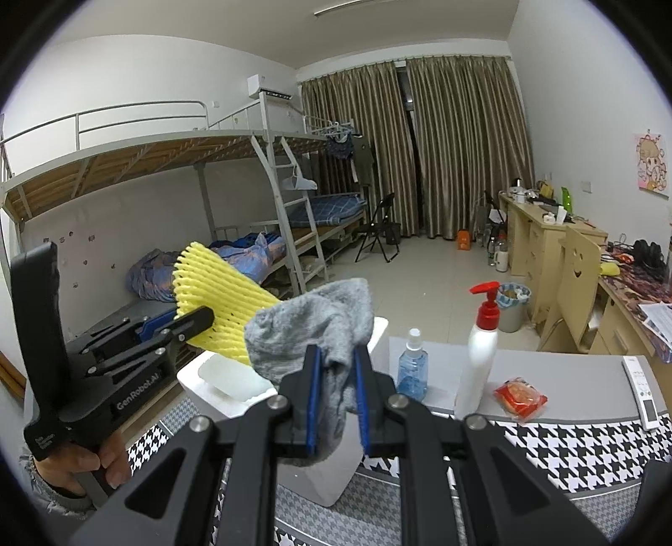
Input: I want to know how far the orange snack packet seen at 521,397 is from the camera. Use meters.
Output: It's 0.274 meters away.
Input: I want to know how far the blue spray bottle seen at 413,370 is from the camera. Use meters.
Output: It's 0.321 meters away.
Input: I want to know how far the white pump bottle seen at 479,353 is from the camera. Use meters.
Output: It's 0.250 meters away.
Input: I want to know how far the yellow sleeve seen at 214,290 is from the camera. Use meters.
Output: It's 0.191 meters away.
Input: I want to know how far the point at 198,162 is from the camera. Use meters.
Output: It's 2.089 meters away.
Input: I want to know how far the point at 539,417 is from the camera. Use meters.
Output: It's 0.251 meters away.
